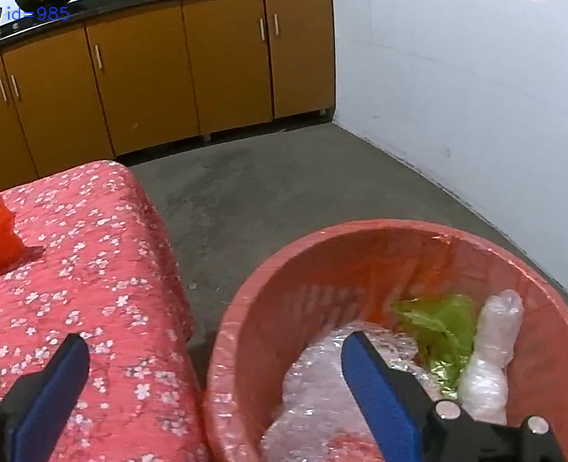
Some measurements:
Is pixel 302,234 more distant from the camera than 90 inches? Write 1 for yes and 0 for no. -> 0
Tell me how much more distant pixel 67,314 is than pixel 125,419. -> 2.3 inches.
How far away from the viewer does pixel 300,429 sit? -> 8.0 inches.
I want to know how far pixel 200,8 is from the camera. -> 50.9 inches.
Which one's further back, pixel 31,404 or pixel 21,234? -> Pixel 21,234.
